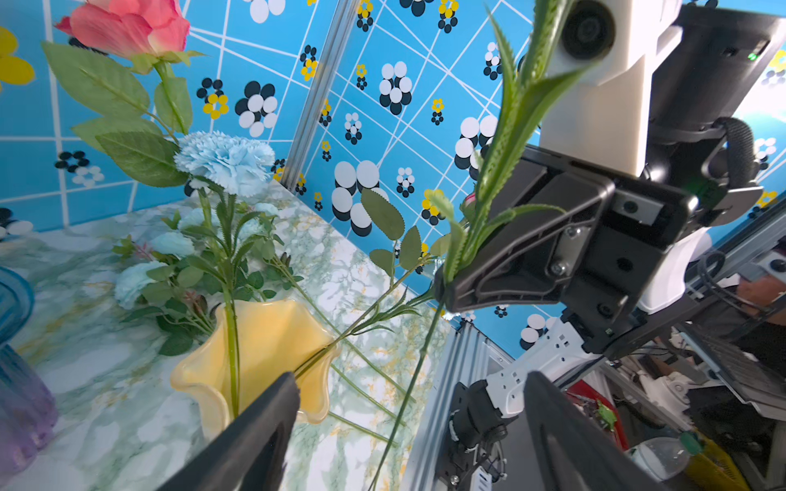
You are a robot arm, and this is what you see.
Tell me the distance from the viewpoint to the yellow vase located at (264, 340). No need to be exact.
34 cm.

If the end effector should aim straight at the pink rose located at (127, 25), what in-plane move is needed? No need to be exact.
Left 22 cm; up 12 cm.

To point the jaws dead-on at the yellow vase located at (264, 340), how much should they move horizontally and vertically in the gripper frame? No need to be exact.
Left 18 cm; down 18 cm.

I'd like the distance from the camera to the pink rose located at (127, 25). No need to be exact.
21 cm.

